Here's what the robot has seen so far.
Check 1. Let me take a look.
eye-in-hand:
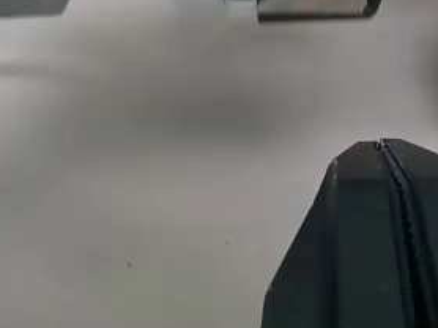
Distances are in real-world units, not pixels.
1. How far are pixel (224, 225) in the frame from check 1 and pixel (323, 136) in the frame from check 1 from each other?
1.6 in
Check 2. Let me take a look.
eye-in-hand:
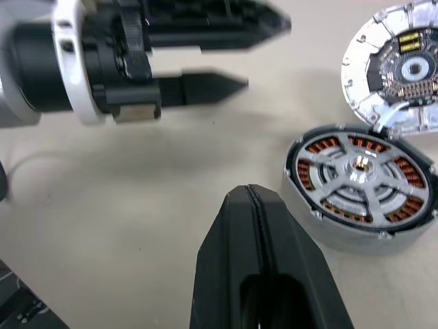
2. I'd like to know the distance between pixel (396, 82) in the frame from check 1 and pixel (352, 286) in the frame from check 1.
5.8 in
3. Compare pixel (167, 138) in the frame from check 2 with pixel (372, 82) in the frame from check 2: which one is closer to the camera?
pixel (372, 82) in the frame from check 2
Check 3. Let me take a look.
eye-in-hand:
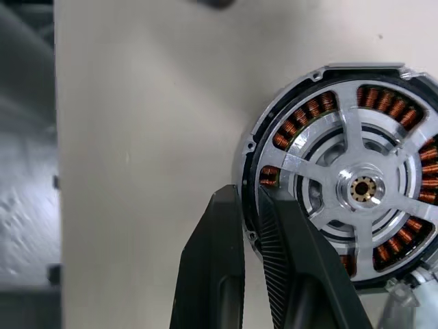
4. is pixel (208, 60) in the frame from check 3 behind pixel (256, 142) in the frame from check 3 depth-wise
yes
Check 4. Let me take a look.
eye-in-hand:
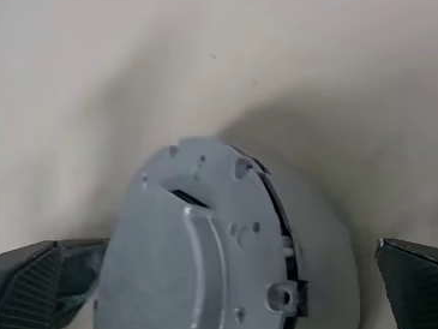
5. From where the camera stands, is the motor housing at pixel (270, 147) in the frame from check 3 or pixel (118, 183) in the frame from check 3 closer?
the motor housing at pixel (270, 147) in the frame from check 3
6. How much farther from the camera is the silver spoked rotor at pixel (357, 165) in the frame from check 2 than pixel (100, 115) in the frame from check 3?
1.9 in
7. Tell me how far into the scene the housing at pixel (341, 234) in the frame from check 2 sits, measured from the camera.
6.0 in
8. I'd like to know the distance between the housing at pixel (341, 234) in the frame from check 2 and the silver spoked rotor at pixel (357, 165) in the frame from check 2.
1.9 in
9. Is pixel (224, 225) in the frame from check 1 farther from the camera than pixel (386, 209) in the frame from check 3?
yes
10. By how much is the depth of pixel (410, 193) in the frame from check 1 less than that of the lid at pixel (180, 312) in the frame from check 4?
1.5 in
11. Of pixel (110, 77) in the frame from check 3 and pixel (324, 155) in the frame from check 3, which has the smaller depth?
pixel (324, 155) in the frame from check 3
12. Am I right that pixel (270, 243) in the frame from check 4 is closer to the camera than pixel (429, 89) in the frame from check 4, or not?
yes
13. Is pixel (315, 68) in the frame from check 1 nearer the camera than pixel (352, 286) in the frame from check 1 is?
no
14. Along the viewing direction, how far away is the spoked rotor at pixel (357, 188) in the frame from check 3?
3.7 in
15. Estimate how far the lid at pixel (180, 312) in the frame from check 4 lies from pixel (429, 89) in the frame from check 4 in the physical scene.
3.2 in
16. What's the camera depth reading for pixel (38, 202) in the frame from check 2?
8.3 in
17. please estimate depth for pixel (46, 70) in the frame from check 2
5.2 in
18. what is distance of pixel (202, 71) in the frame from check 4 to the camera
7.6 in
